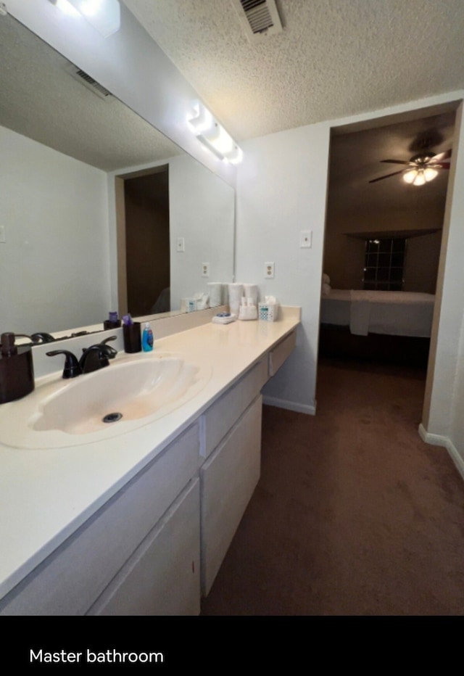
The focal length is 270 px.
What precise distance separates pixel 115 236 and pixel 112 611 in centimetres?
110

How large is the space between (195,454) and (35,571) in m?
0.40

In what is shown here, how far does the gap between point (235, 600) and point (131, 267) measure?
1303 mm

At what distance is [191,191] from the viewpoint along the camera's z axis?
1654 millimetres

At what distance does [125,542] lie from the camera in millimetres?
472

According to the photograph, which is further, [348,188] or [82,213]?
[348,188]

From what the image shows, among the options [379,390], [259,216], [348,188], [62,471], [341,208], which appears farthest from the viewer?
[341,208]

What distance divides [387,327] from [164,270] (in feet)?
9.02

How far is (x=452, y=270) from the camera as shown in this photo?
158 cm

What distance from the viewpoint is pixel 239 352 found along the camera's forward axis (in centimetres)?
112

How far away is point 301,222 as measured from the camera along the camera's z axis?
1.90 meters

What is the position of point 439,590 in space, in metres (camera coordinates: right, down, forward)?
(0.71, 0.86, 0.92)

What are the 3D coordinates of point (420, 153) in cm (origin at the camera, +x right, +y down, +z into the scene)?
(183, -180, 264)

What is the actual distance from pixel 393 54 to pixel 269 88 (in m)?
0.58

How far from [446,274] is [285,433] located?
1402 millimetres

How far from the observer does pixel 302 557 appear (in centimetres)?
103

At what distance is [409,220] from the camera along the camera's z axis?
4.50 m

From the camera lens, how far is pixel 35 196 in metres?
0.81

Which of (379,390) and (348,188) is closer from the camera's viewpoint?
(379,390)

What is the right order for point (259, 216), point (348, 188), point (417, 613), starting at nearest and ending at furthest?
point (417, 613) < point (259, 216) < point (348, 188)

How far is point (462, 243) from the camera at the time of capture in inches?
60.7

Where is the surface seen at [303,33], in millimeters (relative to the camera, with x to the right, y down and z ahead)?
(300, -1279, 1136)

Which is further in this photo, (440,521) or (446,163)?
(446,163)
